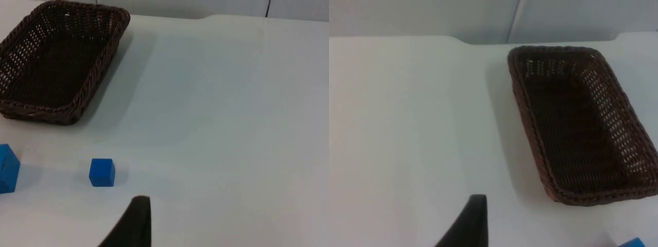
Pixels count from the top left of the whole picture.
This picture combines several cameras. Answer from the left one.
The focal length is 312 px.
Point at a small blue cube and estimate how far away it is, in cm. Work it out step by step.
Location: (102, 172)
Edges: (102, 158), (102, 186)
Span in the image = 186 − 158 = 28 px
Physical span ≈ 4.0 cm
Depth = focal length × physical span / span in the image = 312 × 4.0 / 28 = 44.6 cm
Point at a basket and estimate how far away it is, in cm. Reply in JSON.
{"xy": [98, 72], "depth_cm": 51.1}
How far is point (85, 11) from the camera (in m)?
0.634
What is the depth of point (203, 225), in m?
0.411
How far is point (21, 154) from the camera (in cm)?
49.5
